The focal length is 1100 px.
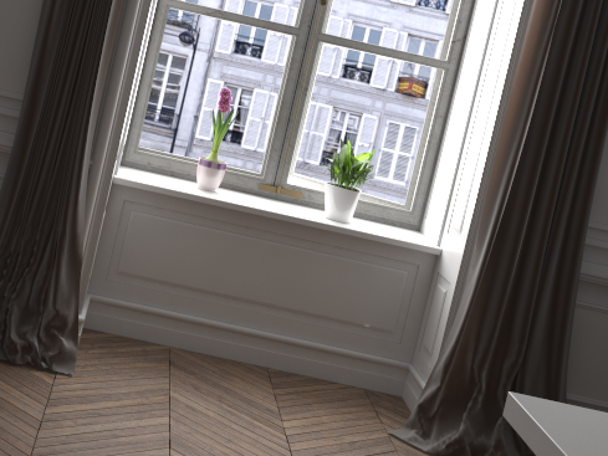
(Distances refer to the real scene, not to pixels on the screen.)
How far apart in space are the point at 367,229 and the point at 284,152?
540mm

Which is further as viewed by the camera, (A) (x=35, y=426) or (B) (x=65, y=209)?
(B) (x=65, y=209)

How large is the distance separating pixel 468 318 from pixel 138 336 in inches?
56.3

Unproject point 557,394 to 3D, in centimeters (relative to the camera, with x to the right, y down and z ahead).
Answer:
(101, 65, 468)

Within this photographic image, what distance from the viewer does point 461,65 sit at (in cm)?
517

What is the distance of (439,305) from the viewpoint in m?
4.85

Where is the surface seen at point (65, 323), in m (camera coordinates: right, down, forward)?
(-0.94, 0.38, 4.34)

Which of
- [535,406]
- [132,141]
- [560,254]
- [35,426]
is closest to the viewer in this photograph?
[535,406]

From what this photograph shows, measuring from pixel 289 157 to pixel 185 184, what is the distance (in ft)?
1.69

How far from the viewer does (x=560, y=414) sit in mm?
2612

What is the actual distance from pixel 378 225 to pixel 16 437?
218 centimetres

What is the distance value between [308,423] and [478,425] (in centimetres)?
67

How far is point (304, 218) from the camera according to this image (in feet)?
16.0

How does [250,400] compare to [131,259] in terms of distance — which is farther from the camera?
[131,259]

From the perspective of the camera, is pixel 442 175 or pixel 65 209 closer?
pixel 65 209

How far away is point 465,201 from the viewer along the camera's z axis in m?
4.76

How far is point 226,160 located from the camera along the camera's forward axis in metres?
8.07

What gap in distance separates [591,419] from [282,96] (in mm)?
2790

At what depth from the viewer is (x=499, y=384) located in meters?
4.62

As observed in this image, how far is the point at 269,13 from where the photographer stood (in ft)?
25.9

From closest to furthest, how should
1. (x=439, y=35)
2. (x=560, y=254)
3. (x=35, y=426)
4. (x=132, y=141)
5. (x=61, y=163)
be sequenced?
1. (x=35, y=426)
2. (x=61, y=163)
3. (x=560, y=254)
4. (x=132, y=141)
5. (x=439, y=35)

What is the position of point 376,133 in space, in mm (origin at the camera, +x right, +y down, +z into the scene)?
(525, -690, 8095)

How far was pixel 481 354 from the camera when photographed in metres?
4.58
